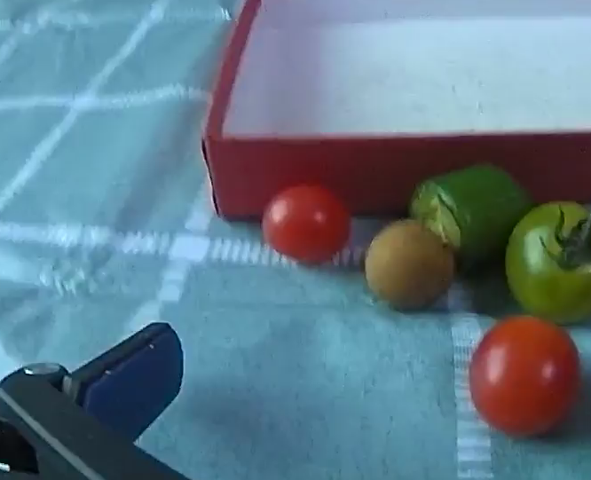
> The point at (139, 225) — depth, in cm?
I'd estimate 24 cm.
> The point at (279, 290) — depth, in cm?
Around 20 cm.
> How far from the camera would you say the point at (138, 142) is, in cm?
Approximately 28 cm.
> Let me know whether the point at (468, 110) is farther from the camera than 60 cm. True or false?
false
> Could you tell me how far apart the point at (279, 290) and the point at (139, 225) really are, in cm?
~6 cm
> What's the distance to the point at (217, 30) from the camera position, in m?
The point at (217, 30) sits about 0.37 m away.
